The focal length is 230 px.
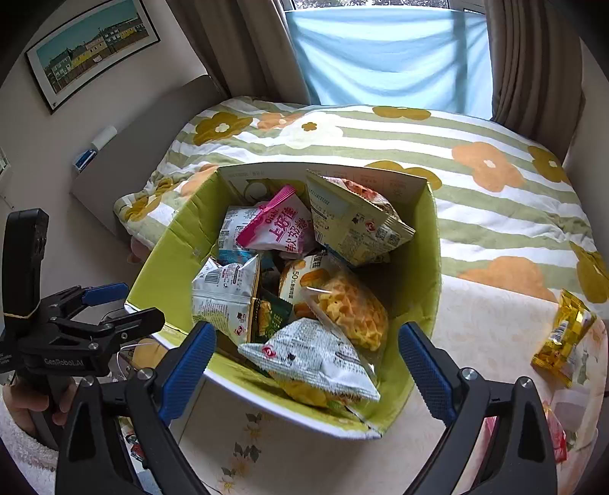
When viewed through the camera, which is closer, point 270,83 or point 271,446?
point 271,446

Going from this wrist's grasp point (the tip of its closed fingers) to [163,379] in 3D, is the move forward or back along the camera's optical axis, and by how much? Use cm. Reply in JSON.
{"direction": "back", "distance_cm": 6.5}

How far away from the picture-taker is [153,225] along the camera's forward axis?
2.138 ft

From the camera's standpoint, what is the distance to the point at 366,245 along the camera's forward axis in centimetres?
22.0

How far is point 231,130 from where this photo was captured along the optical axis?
95.9 centimetres

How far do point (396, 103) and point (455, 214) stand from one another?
3.061 ft

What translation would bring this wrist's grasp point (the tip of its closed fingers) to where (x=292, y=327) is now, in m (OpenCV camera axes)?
(-0.012, 0.019, 0.059)

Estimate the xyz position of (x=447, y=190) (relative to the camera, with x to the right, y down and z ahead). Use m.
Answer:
(0.413, -0.203, 0.567)

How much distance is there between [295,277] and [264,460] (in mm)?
236

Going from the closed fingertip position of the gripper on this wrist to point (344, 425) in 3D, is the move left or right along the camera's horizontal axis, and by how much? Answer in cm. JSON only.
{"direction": "right", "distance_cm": 2.6}

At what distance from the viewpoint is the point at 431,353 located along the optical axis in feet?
0.259

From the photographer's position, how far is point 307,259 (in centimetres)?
28.0

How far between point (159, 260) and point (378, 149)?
74.4 cm

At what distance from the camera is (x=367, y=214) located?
209 mm

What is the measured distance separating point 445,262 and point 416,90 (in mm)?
1081

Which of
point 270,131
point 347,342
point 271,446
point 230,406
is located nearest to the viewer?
point 347,342

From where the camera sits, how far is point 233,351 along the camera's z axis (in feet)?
0.922

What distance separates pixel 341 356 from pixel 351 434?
63mm

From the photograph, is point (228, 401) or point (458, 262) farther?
point (458, 262)

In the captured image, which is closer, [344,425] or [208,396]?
[344,425]

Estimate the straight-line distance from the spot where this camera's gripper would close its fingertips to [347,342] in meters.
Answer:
0.072

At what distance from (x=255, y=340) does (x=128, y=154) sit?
3.663ft

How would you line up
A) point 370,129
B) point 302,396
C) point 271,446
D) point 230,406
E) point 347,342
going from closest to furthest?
1. point 302,396
2. point 347,342
3. point 271,446
4. point 230,406
5. point 370,129

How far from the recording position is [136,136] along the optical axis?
79.9 centimetres

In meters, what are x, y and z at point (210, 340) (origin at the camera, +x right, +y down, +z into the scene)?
(-0.046, 0.038, 0.102)

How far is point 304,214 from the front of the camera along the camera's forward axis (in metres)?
0.306

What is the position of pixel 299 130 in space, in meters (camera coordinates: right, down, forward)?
(-0.021, -0.548, 0.874)
